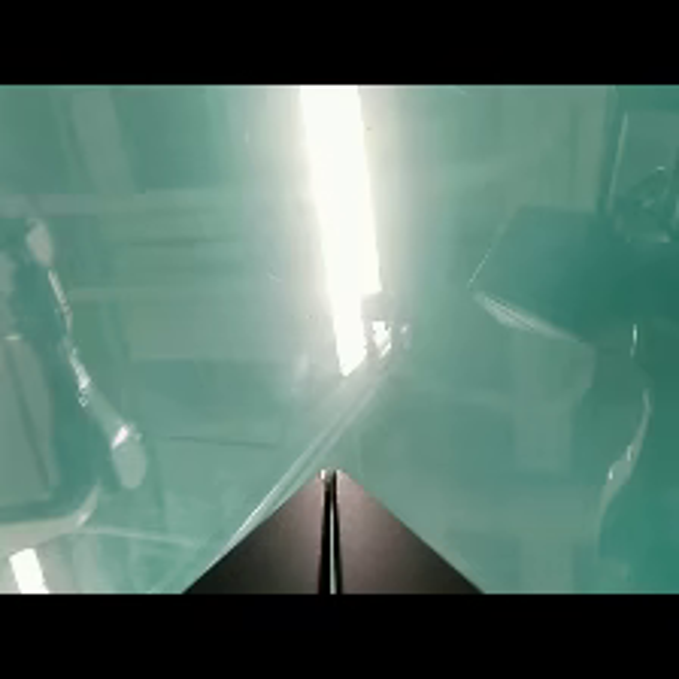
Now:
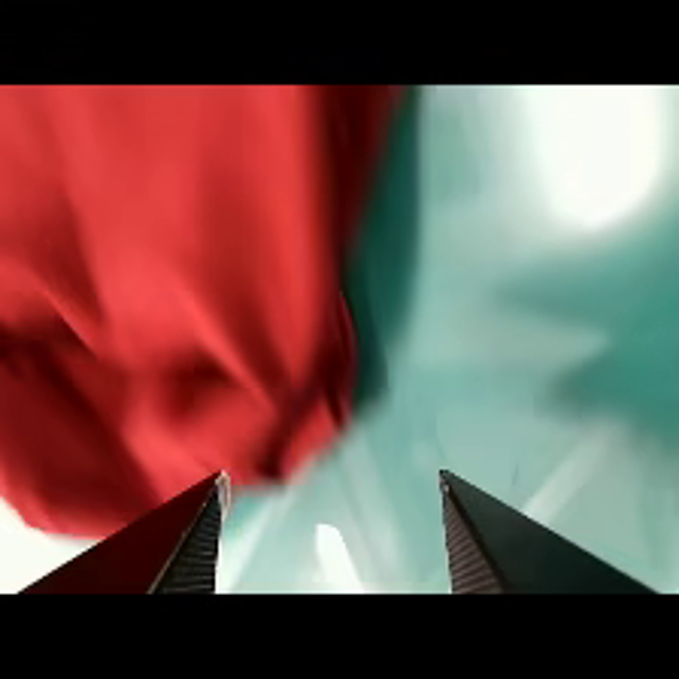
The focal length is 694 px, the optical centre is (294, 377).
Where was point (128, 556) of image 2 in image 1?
on the gripper
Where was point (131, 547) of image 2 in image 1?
on the gripper
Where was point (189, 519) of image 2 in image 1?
on the gripper
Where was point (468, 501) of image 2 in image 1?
on the gripper
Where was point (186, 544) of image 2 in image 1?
on the gripper
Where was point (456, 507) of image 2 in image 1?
on the gripper
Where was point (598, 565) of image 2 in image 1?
on the gripper
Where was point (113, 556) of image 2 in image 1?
on the gripper
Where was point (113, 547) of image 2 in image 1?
on the gripper
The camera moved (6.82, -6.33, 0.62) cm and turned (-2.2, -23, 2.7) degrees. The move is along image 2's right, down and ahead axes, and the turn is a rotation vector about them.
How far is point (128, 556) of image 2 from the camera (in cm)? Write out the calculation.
Same point in image 1: it moves with the camera, so can't triangulate
Estimated depth ≈ 14.2 cm
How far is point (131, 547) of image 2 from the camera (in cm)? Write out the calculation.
Same point in image 1: it moves with the camera, so can't triangulate
Estimated depth ≈ 14.6 cm
